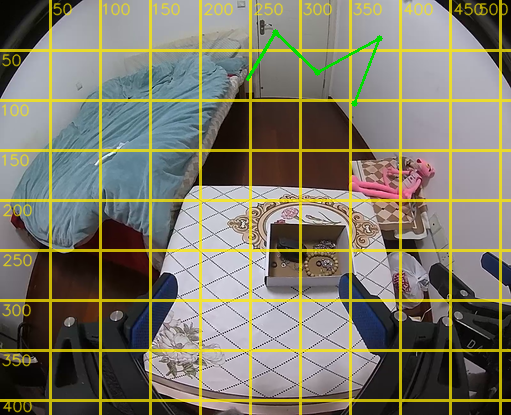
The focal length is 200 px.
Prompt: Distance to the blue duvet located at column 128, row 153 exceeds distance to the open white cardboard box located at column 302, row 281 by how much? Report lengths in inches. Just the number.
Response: 3.3

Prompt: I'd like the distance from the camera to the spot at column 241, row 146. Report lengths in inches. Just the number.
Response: 58.3

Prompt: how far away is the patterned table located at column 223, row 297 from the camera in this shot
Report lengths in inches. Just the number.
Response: 15.4

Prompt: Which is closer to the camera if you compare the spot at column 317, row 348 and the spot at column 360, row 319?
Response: spot at column 360, row 319

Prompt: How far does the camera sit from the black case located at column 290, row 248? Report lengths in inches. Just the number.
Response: 15.8

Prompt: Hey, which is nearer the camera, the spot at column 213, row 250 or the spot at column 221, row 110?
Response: spot at column 213, row 250

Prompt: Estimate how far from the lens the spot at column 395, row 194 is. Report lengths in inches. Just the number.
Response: 32.3

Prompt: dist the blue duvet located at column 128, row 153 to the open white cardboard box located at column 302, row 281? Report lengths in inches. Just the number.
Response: 21.5

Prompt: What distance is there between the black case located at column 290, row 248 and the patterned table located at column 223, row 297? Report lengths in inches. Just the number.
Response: 6.9

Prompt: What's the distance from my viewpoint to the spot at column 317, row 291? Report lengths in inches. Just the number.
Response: 15.4

